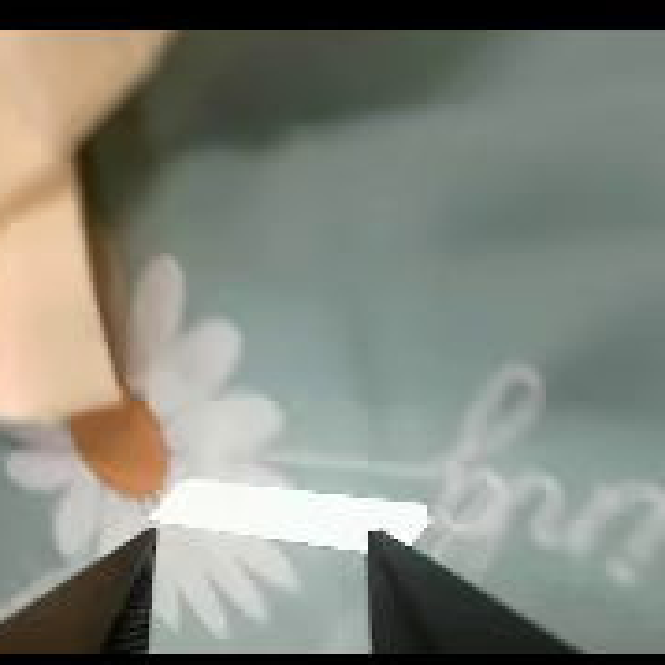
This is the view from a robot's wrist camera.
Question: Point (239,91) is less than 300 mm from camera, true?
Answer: yes

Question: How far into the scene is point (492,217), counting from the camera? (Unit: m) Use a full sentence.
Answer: The distance between the lens and point (492,217) is 0.159 m.

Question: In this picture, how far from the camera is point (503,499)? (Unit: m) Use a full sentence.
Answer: The camera sees point (503,499) at a depth of 0.181 m.

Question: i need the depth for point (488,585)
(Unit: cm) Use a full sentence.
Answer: The z-distance from the camera to point (488,585) is 19.3 cm.

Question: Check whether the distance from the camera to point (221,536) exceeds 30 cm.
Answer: no

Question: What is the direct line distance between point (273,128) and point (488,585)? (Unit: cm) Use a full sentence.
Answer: The actual distance between point (273,128) and point (488,585) is close to 11.1 cm.

